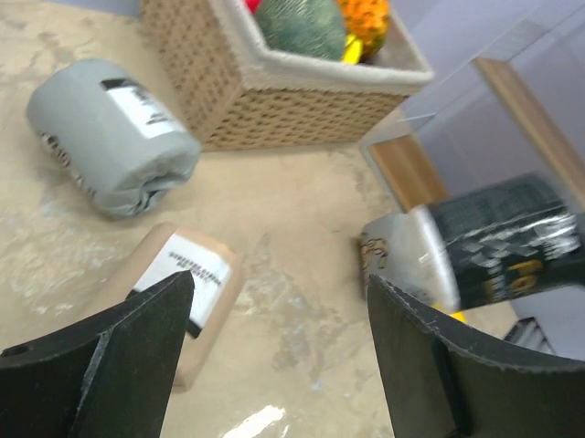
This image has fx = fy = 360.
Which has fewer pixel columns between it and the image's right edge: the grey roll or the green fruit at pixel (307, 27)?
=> the green fruit
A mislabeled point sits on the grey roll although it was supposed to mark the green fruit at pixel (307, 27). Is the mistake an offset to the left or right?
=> left
